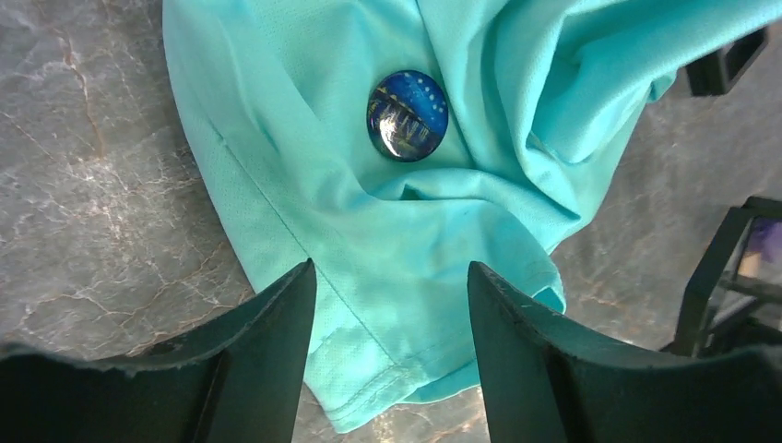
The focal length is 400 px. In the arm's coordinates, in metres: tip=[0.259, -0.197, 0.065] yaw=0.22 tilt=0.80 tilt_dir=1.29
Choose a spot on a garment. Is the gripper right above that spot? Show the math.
Garment: at (278, 140)
Spot straight below the gripper: (358, 250)
Error right in the image ≈ -0.034 m
Error up in the image ≈ 0.049 m
Image right, in the arm's axes = (cos(yaw), sin(yaw)) = (cos(0.22), sin(0.22)) = (0.976, 0.218)
Image up, in the arm's axes = (-sin(yaw), cos(yaw)) = (-0.218, 0.976)
Move = error right × image right + error up × image up = -0.034 × (0.976, 0.218) + 0.049 × (-0.218, 0.976) = (-0.044, 0.040) m
Goal = tip + move = (0.259, -0.197) + (-0.044, 0.040) = (0.215, -0.157) m
Length of the move = √((-0.044)² + 0.040²) = 0.059 m
Lined up (within 0.02 m)? 0.059 ≥ 0.02, so no
